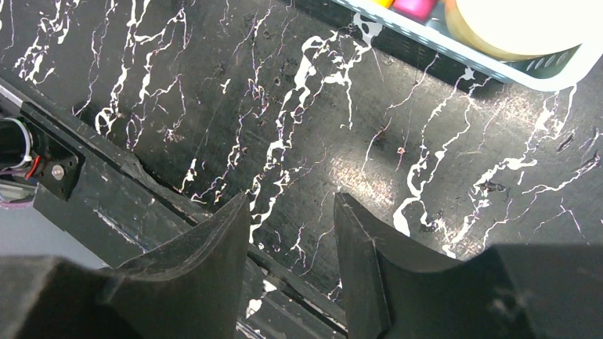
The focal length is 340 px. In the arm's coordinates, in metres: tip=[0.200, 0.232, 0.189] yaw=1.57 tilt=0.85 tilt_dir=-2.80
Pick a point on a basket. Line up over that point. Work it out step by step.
Basket: pixel (548, 73)
Going straight down, the gripper lands at: (352, 157)
Gap right in the picture ~ 0.128 m
Gap up in the picture ~ 0.060 m
Picture right, in the arm's axes = (cos(yaw), sin(yaw)) = (cos(1.57), sin(1.57)) = (0.001, 1.000)
Picture up, in the arm's axes = (-sin(yaw), cos(yaw)) = (-1.000, 0.001)
Move = gap right * picture right + gap up * picture up = 0.128 * (0.001, 1.000) + 0.060 * (-1.000, 0.001) = (-0.060, 0.128) m
New position = tip + move = (0.200, 0.232) + (-0.060, 0.128) = (0.140, 0.360) m
Distance to move = sqrt((-0.060)**2 + 0.128**2) = 0.141 m
Lined up before the move (within 0.02 m)? 0.141 >= 0.02, so no
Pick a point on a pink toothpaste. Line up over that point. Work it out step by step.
Pink toothpaste: pixel (414, 2)
Going straight down, the gripper lands at: (352, 157)
Gap right in the picture ~ 0.052 m
Gap up in the picture ~ 0.122 m
Picture right, in the arm's axes = (cos(yaw), sin(yaw)) = (cos(1.57), sin(1.57)) = (0.001, 1.000)
Picture up, in the arm's axes = (-sin(yaw), cos(yaw)) = (-1.000, 0.001)
Move = gap right * picture right + gap up * picture up = 0.052 * (0.001, 1.000) + 0.122 * (-1.000, 0.001) = (-0.122, 0.052) m
New position = tip + move = (0.200, 0.232) + (-0.122, 0.052) = (0.078, 0.284) m
Distance to move = sqrt((-0.122)**2 + 0.052**2) = 0.133 m
Lined up before the move (within 0.02 m)? 0.133 >= 0.02, so no
